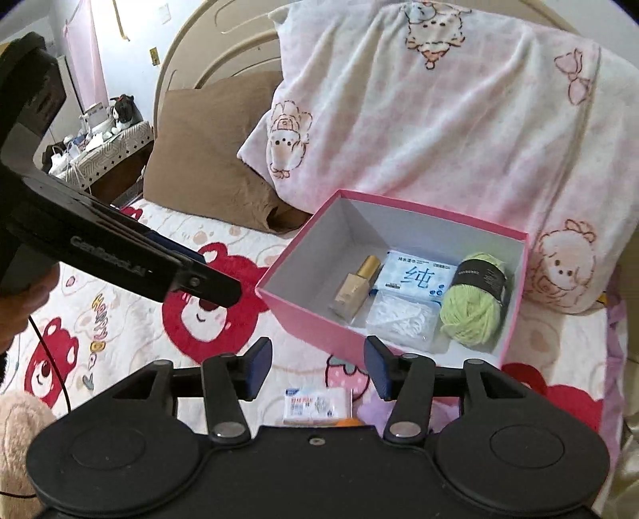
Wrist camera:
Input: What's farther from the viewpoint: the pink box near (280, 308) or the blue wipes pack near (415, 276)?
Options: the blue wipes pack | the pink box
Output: the blue wipes pack
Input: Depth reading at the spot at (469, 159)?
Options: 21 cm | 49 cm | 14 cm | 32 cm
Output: 32 cm
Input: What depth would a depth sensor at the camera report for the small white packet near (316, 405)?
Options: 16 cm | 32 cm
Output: 32 cm
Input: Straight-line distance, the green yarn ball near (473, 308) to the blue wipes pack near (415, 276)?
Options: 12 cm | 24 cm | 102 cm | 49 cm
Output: 12 cm
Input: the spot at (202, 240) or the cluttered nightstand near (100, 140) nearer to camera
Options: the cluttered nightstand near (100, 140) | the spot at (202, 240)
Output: the spot at (202, 240)
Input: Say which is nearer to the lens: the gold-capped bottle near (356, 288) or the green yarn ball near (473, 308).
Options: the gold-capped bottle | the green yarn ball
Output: the green yarn ball
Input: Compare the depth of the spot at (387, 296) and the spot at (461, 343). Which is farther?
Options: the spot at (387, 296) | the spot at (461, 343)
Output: the spot at (387, 296)
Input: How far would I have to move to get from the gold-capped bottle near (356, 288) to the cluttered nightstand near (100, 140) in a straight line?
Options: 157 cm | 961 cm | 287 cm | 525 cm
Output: 157 cm
